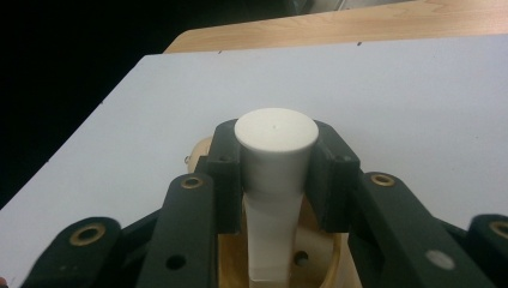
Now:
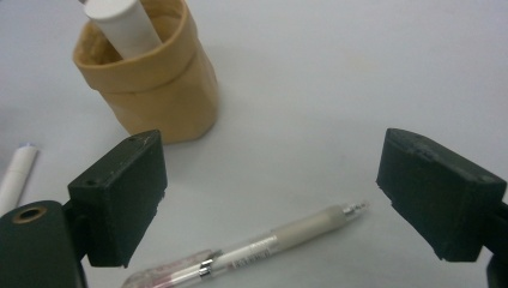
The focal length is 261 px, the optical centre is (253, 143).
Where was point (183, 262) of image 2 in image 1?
out of view
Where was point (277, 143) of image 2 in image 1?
out of view
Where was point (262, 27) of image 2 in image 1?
[396, 118]
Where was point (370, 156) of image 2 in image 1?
out of view
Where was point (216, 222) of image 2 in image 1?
out of view
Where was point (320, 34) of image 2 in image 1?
[497, 133]
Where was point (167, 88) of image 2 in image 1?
out of view
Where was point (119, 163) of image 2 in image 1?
on the gripper
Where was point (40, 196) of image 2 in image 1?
out of view
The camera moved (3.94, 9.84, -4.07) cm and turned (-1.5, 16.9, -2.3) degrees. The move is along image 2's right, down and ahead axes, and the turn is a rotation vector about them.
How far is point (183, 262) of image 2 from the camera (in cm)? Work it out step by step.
Match in image 1: out of view, so can't triangulate
Estimated depth ≈ 14.4 cm
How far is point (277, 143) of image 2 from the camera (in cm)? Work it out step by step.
Match in image 1: out of view, so can't triangulate
Estimated depth ≈ 18.2 cm
